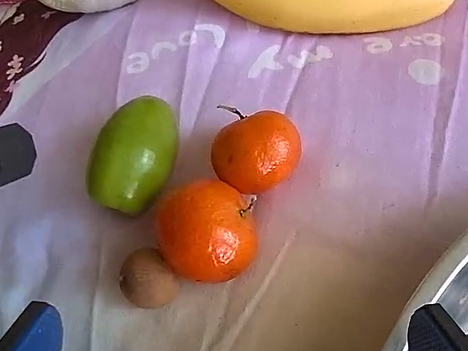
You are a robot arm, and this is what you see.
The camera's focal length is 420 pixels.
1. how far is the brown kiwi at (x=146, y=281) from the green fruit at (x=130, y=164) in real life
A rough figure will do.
0.05 metres
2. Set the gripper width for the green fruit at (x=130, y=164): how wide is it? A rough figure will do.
0.03 metres
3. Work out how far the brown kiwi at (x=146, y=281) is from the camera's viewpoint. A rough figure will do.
0.15 metres
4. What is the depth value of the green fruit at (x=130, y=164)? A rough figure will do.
0.16 metres
